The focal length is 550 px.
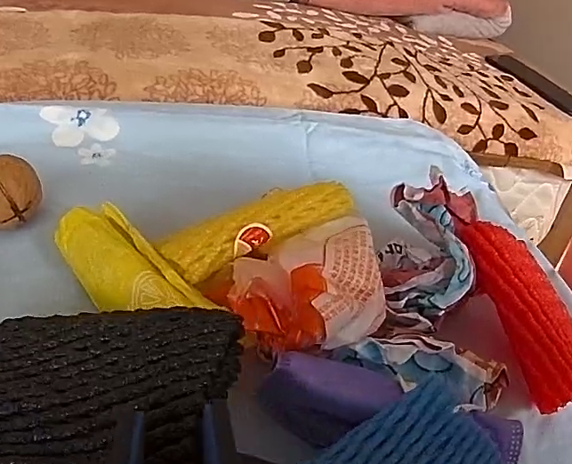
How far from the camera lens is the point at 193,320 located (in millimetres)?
149

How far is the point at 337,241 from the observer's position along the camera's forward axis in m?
0.201

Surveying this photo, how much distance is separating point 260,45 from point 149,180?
10.22 inches

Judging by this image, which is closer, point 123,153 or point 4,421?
point 4,421

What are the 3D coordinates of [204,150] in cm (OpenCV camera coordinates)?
(-4.9, -5.0, 33.2)

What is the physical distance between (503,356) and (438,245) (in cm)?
7.1

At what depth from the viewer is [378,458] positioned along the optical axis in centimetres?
15.3

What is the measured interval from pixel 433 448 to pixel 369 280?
6.3 centimetres

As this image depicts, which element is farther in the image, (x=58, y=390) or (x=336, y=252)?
(x=336, y=252)

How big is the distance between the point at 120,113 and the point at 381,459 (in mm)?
257

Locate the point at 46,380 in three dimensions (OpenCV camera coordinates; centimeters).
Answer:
(-6.2, 3.9, 13.1)

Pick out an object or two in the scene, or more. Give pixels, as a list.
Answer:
- black foam net [70,396]
- yellow foam net [258,227]

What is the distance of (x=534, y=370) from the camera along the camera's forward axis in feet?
0.731

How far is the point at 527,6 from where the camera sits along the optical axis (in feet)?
5.535

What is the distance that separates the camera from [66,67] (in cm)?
39.3

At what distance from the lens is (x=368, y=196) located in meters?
0.344

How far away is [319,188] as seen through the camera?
0.736 feet

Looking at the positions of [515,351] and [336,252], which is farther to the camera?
[515,351]
